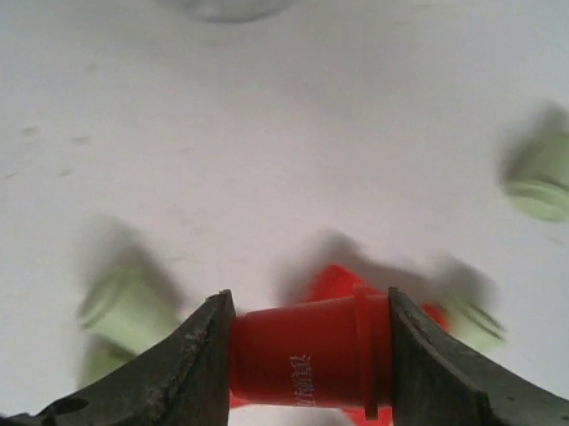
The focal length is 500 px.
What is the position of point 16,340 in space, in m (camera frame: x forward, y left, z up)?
(0.239, 0.130, -0.062)

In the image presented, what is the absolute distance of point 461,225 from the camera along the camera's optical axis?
27.6 cm

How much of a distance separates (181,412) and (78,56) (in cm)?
20.3

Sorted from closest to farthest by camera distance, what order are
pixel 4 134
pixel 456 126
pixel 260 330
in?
pixel 260 330, pixel 4 134, pixel 456 126

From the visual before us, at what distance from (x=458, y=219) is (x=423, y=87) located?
0.241 feet

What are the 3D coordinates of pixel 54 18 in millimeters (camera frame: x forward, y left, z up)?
(229, 105, 89)

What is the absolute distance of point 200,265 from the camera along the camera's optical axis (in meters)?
0.252

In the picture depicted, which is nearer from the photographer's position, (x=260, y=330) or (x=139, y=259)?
(x=260, y=330)

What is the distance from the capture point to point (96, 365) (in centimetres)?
23.1

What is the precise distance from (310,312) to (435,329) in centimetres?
3.2

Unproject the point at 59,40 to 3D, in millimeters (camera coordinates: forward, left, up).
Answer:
(230, 103, 79)

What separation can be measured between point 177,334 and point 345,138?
17.3 cm

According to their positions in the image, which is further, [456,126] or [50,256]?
[456,126]

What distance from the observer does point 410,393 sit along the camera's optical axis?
101 millimetres

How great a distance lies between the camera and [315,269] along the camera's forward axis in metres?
0.263

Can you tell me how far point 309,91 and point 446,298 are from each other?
13.5cm

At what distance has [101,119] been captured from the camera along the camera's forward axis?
237 mm

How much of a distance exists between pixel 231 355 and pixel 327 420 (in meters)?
0.171

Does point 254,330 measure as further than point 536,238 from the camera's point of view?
No

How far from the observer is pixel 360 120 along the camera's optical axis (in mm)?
260

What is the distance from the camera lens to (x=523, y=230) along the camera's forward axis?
0.283 meters

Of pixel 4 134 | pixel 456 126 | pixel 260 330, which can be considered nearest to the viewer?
pixel 260 330

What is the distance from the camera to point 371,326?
117mm
